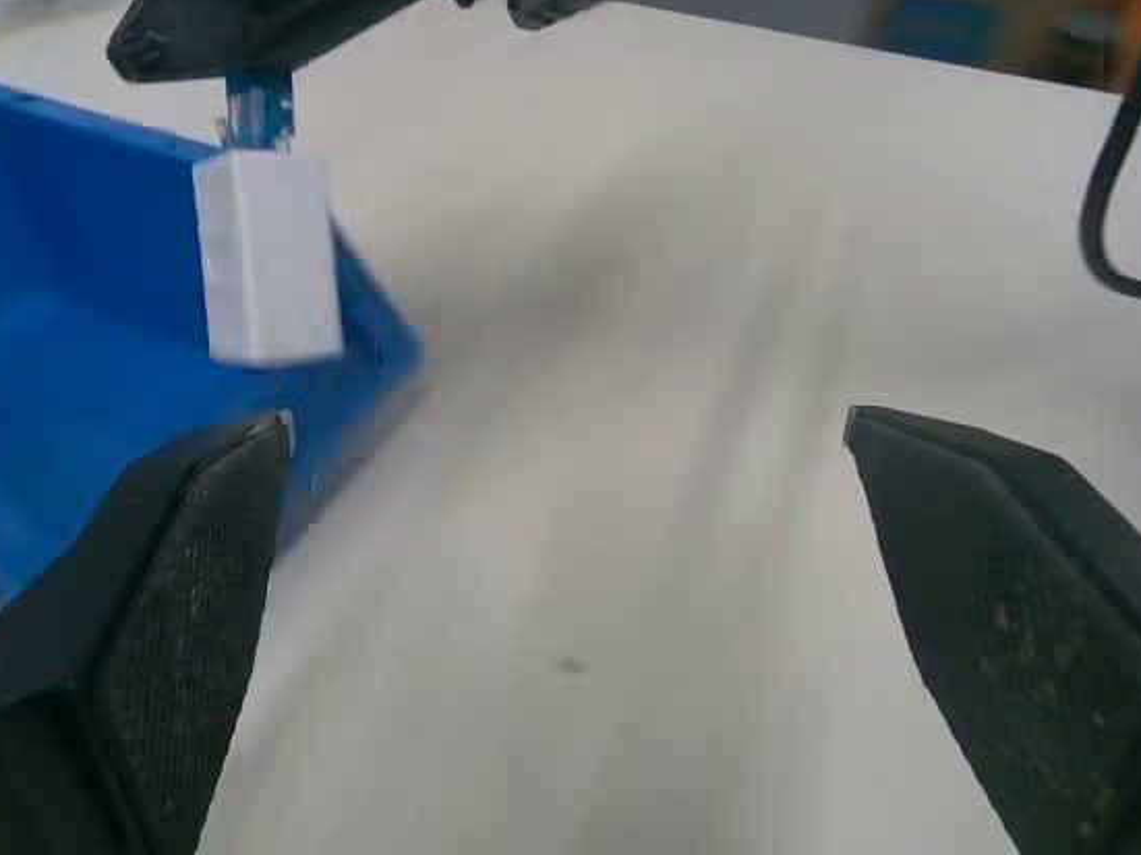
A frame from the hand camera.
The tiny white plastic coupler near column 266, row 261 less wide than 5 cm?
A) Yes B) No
A) Yes
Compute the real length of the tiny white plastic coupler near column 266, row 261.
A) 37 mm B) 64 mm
A) 37 mm
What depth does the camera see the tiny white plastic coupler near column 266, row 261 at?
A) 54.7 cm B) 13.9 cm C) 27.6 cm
B) 13.9 cm
